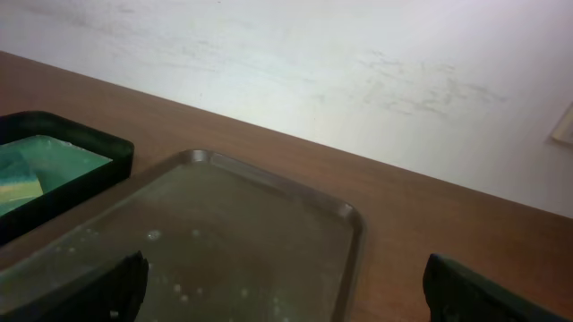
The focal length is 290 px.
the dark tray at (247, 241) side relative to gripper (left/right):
Left
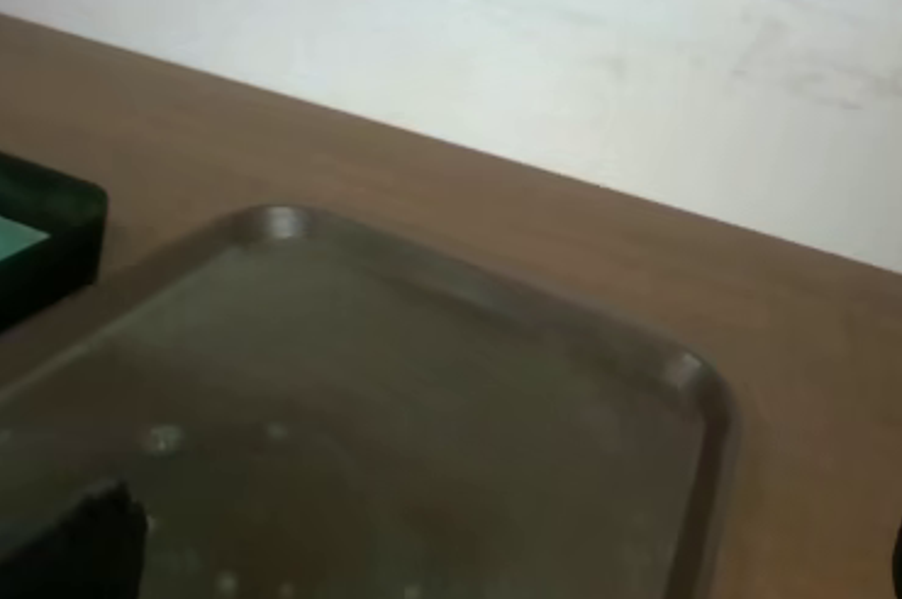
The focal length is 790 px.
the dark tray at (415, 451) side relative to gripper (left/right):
Left
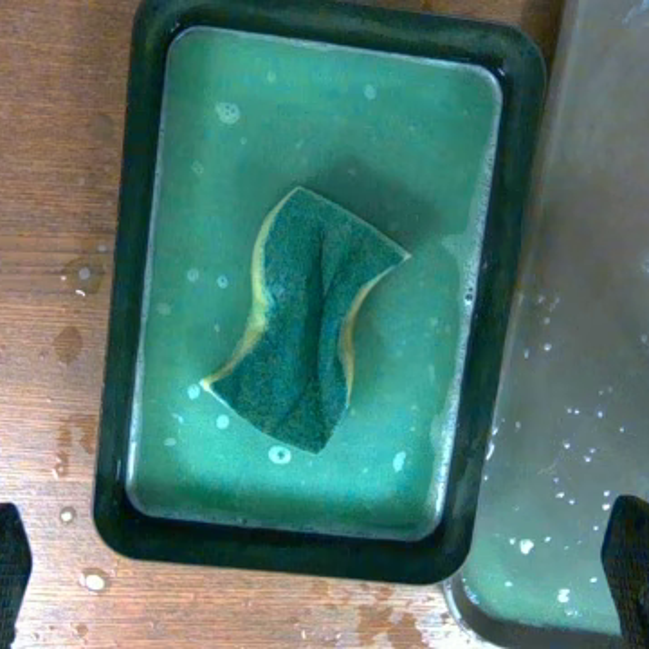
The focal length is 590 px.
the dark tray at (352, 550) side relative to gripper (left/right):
Right
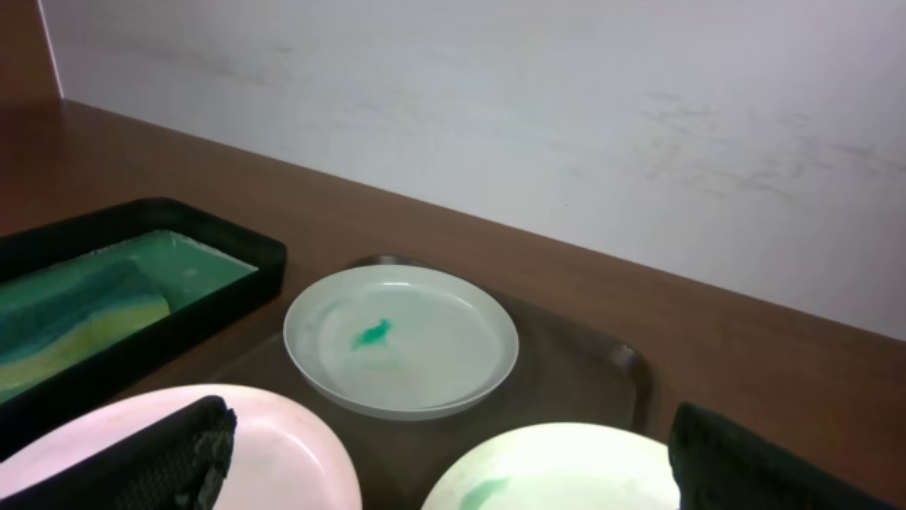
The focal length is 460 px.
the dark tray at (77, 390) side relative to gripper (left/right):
Left
